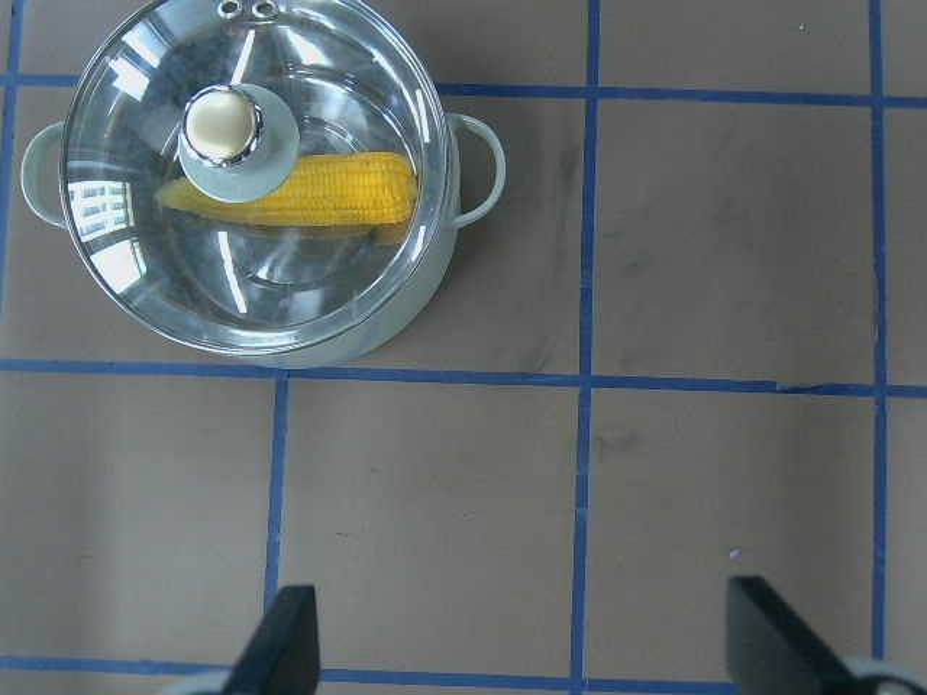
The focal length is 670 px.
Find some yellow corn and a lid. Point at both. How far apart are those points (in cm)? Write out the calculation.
Yellow corn: pixel (362, 188), depth ≈ 45.0 cm
Lid: pixel (152, 104), depth ≈ 44.9 cm
Offset in the image plane ≈ 15.2 cm
Depth offset = 45.0 - 44.9 = 0.1 cm
Distance = sqrt(offset in the image plane^2 + depth offset^2) = sqrt(15.2^2 + 0.1^2) = 15.2 cm
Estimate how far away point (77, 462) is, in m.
0.538
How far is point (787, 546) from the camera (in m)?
0.529
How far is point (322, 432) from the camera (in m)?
0.538
